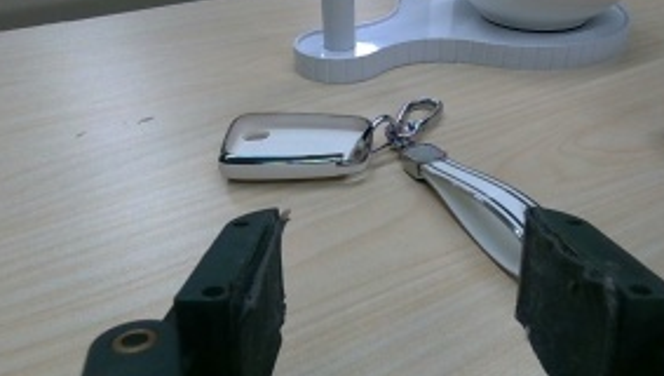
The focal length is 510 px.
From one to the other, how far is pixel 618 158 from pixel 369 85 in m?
0.140

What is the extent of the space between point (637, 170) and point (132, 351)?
9.03 inches

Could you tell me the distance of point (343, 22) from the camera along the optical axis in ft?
1.010

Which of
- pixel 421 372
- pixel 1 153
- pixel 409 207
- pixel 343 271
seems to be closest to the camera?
pixel 421 372

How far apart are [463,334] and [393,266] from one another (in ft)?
0.121

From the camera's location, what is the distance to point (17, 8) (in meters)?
1.356

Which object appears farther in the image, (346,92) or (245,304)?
(346,92)

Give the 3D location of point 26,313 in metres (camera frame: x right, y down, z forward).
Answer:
(-0.102, 0.042, 0.174)

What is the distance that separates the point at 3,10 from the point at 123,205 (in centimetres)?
142.9

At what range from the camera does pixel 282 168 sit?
8.64 inches

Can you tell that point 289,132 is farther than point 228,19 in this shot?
No

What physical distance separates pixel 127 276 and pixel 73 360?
1.41 inches

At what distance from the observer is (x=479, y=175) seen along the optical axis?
0.194 metres

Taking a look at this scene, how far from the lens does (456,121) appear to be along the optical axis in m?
0.266

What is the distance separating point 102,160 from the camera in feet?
0.822

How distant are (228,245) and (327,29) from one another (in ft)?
0.821

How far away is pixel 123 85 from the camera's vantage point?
319mm

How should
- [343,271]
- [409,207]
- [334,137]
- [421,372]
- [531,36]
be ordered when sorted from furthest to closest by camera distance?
[531,36]
[334,137]
[409,207]
[343,271]
[421,372]

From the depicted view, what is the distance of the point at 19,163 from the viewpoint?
252mm

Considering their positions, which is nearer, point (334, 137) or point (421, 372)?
point (421, 372)

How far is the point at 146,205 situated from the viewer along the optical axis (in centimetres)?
22.0

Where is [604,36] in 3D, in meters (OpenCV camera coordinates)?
(0.174, -0.096, 0.317)

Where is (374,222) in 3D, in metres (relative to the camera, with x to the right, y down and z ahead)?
(0.017, 0.014, 0.203)
